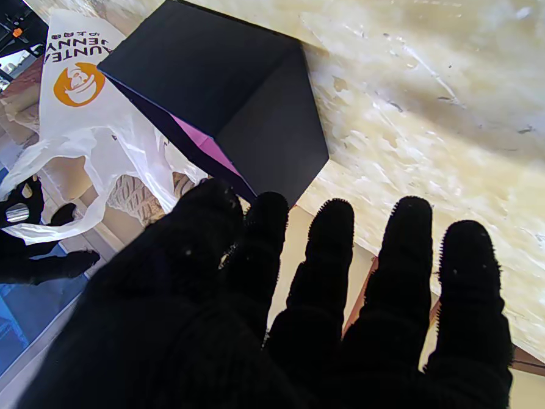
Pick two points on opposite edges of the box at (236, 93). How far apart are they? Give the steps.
True size: about 17.6 cm
Edge pixels: (154, 11), (317, 175)
Size in the image = sqrt((317 - 154)^2 + (175 - 11)^2) = 231 px
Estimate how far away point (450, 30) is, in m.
0.125
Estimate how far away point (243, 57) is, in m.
0.197
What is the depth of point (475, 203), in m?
0.207
